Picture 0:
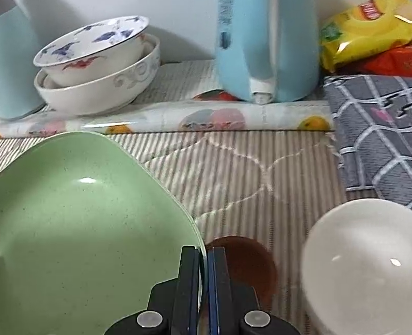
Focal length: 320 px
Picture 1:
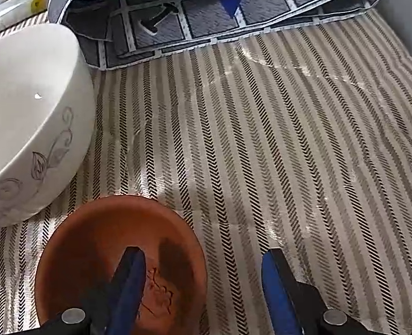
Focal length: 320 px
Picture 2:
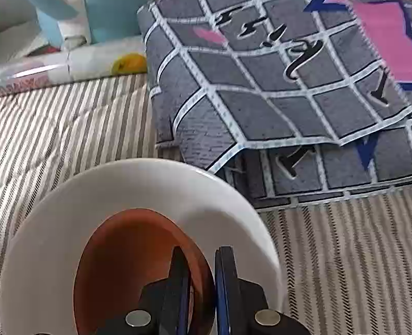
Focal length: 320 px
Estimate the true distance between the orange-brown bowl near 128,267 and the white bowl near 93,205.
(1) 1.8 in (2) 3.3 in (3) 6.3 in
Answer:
1
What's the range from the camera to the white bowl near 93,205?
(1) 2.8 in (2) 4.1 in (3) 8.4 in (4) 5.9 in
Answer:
4
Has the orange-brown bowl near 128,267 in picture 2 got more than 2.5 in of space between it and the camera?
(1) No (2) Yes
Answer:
2
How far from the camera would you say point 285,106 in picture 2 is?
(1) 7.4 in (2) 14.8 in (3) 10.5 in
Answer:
1
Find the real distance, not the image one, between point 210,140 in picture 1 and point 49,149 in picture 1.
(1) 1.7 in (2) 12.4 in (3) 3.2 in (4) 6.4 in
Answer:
3
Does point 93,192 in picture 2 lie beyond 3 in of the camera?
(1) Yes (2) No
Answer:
1
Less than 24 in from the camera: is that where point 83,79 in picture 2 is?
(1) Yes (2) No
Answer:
1
